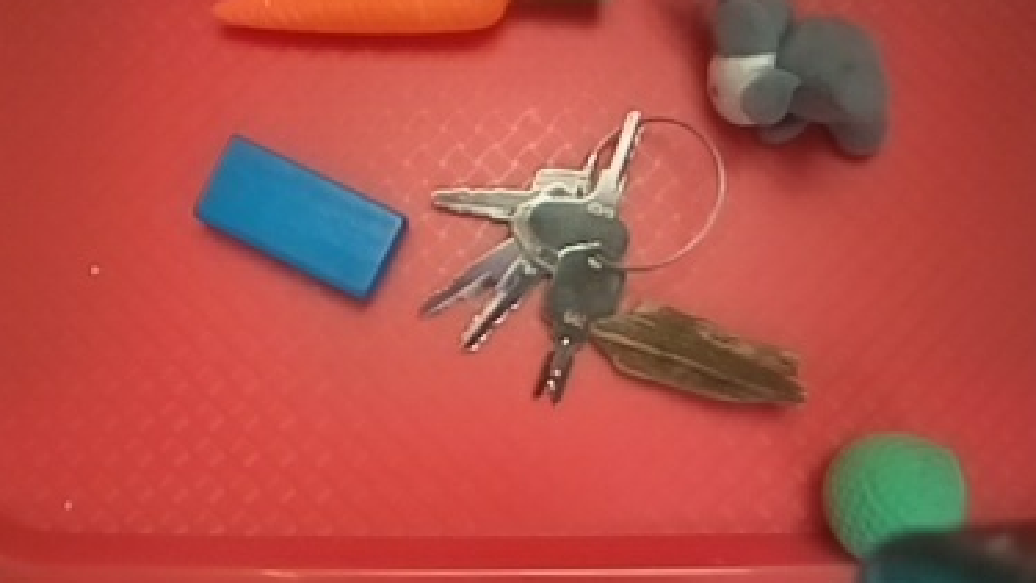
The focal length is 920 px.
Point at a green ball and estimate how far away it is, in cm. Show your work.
Pixel: (896, 493)
Edges: (825, 507), (960, 467)
Apparent size = sqrt((960 - 825)^2 + (507 - 467)^2) = 141 px
Actual size ≈ 4.2 cm
Distance = focal length * actual size / apparent size = 920 * 4.2 / 141 = 27.4 cm
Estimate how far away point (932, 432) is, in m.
0.30
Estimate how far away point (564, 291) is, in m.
0.29
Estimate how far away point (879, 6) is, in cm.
30.6
